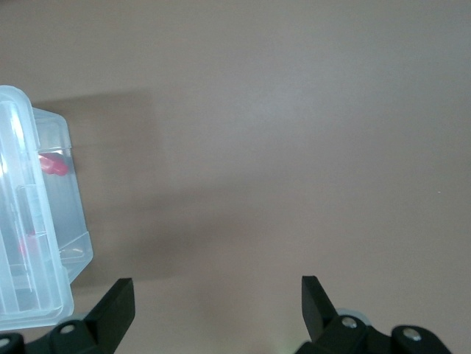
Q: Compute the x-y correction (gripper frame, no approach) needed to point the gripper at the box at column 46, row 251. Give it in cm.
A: 30.6 cm to the left; 9.8 cm down
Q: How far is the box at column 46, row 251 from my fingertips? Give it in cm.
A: roughly 44.1 cm
